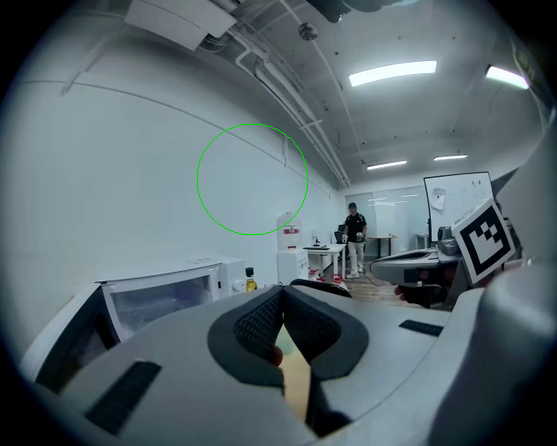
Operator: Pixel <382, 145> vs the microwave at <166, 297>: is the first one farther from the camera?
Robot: yep
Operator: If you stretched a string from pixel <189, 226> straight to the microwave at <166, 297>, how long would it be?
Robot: 0.54 m
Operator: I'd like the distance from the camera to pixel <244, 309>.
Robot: 0.07 m
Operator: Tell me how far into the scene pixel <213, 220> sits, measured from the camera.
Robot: 1.01 m
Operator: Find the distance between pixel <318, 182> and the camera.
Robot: 3.34 m
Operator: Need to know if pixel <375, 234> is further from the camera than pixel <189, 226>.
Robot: yep
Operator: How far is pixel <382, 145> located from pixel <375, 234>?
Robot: 3.01 m
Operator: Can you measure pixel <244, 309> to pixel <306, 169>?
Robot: 3.00 m
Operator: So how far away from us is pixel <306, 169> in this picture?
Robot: 2.74 m
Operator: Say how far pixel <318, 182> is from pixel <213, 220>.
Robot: 3.00 m
